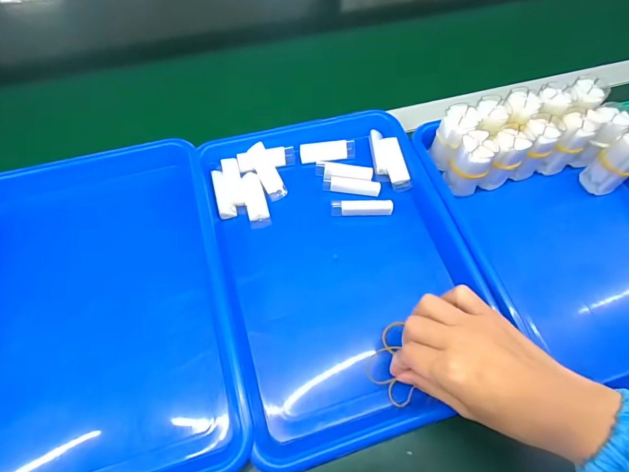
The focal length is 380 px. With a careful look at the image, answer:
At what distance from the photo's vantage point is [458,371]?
266 mm

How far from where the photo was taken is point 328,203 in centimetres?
42.0

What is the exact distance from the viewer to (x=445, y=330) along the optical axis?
0.954 feet

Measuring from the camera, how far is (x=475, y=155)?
0.372 meters

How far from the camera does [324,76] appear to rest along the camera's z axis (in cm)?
116.4

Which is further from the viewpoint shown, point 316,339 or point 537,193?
point 537,193

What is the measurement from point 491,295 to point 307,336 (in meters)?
0.178

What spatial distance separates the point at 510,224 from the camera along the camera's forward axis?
1.340 ft

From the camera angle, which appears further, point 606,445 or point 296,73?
point 296,73

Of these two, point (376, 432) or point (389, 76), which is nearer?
point (376, 432)

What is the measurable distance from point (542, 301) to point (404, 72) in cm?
90.4

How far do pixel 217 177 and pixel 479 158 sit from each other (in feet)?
0.900

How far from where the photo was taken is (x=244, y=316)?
36.3 cm

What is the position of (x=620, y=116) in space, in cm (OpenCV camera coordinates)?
(31.8, -12.5, 39.3)

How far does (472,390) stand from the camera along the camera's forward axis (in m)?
0.263

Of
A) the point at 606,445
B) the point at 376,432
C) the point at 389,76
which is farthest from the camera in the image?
the point at 389,76

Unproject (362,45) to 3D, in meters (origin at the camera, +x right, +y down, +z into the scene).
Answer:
(0.140, -0.564, 1.108)

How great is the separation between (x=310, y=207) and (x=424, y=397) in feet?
0.709

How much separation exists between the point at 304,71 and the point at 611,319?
40.07 inches

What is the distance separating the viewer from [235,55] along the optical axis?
1.092 m

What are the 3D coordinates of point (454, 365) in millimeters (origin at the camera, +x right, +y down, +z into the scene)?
(98, 90, 268)

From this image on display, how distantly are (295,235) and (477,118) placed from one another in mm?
224

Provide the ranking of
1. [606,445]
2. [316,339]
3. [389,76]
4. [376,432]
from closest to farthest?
[606,445] → [376,432] → [316,339] → [389,76]
